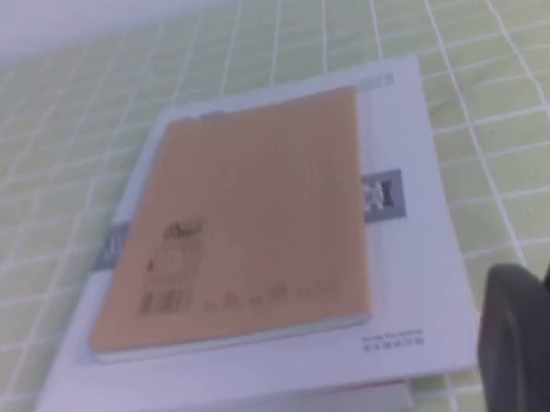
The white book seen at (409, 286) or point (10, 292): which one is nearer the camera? white book seen at (409, 286)
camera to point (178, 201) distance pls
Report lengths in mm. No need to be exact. 394
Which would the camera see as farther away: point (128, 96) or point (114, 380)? point (128, 96)
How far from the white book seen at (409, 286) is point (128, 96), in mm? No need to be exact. 387
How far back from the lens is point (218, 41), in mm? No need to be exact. 641
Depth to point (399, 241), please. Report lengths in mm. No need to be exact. 323
